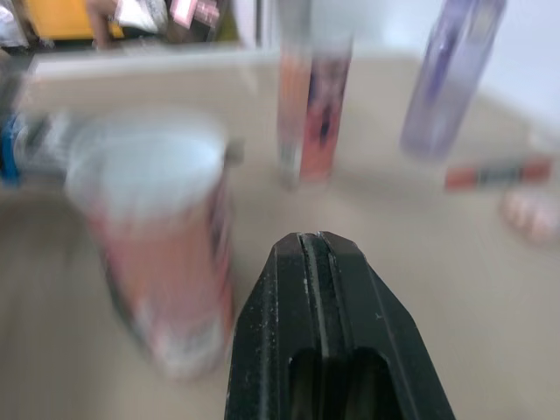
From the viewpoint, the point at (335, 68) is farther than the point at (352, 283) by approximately 231 millimetres.
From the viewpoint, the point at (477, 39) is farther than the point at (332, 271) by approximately 281 millimetres.
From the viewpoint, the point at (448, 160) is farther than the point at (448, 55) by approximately 83 millimetres.
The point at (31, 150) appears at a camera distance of 292 millimetres.
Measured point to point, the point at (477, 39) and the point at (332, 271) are 391 millimetres apart.
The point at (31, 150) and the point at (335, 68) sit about 274 millimetres from each other.
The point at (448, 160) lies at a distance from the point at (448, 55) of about 140 millimetres.
